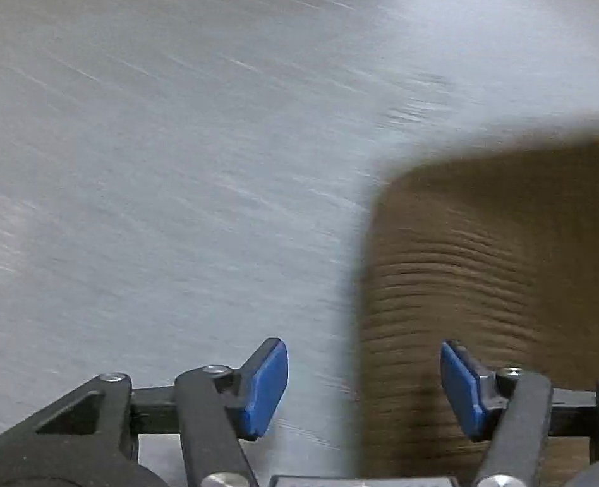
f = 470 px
If I drew a straight line from the surface at (565, 55) to the surface at (104, 96), how long would it be?
A. 79.4 centimetres B. 54.7 centimetres
B.
The surface at (244, 183) and the surface at (548, 26): which is further from the camera?
A. the surface at (244, 183) B. the surface at (548, 26)
B.
So how far away from us is the surface at (565, 55) in this picture?
A. 51.5 centimetres B. 79.5 centimetres
A.
Estimate how far from the lens the surface at (121, 184) is.
A. 77.4 centimetres B. 30.2 centimetres C. 48.4 centimetres D. 123.8 centimetres
B.
What's the distance between the surface at (121, 184) and the surface at (278, 160)?
A. 6.9 centimetres B. 11.1 centimetres
B.
Is the camera more than 20 centimetres away from the surface at (104, 96)?
A. Yes B. No
A.
How far does the surface at (278, 160) lie from the point of view of this shot?
A. 8.3 centimetres B. 32.9 centimetres C. 16.5 centimetres D. 4.1 centimetres
B.
Camera distance of the surface at (21, 302)?
A. 52.3 centimetres B. 24.3 centimetres
B.
